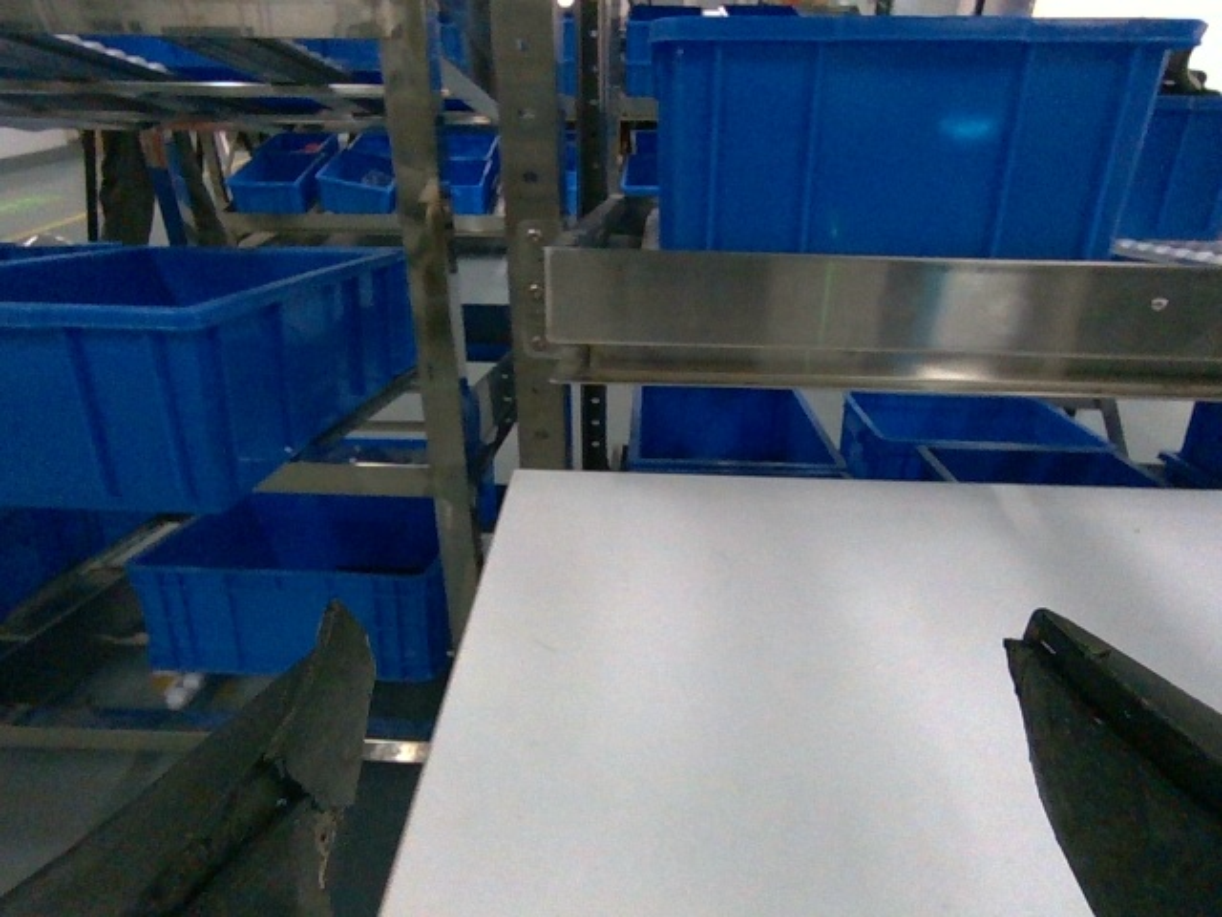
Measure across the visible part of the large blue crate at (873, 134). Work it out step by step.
Actual span: about 33.1 cm
Edge pixels: (659, 130), (1140, 140)
Span in pixels = sqrt((1140 - 659)^2 + (140 - 130)^2) = 481 px
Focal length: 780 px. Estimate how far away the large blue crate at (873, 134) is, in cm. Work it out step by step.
Distance from the camera = focal length * actual span / span in pixels = 780 * 33.1 / 481 = 53.7 cm
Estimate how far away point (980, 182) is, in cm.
54.0
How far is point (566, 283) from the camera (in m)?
0.567
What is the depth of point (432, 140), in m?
0.631
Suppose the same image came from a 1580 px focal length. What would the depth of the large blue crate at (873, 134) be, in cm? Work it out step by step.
Distance from the camera = focal length * actual span / span in pixels = 1580 * 33.1 / 481 = 108.7 cm
